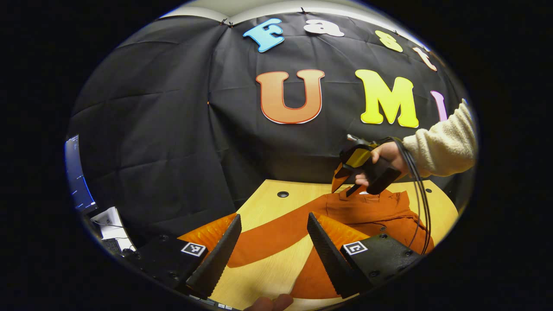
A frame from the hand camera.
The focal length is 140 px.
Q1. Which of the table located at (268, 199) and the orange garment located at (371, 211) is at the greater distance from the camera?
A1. table

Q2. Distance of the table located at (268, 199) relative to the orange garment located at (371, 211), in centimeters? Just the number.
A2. 42.1

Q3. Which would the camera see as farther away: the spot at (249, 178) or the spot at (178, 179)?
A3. spot at (249, 178)

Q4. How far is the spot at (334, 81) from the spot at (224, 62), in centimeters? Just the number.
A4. 56.0

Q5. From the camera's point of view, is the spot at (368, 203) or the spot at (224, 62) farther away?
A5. spot at (224, 62)

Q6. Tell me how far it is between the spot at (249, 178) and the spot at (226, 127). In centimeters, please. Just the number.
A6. 34.0

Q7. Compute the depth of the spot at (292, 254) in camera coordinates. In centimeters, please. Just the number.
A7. 26.7

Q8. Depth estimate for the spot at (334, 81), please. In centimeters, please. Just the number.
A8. 47.1

